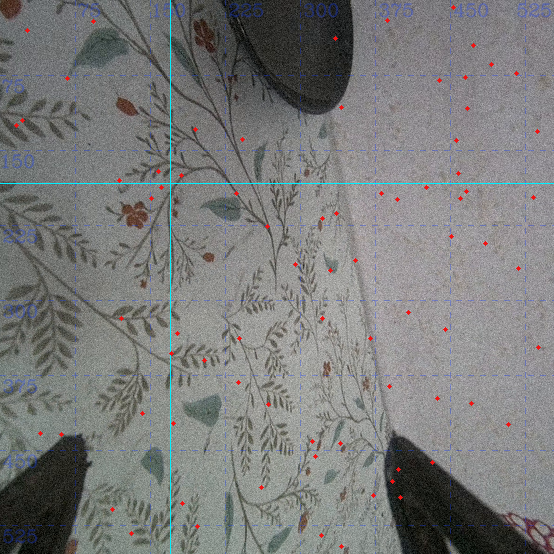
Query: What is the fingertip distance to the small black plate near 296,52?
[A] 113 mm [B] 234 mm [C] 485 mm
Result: B
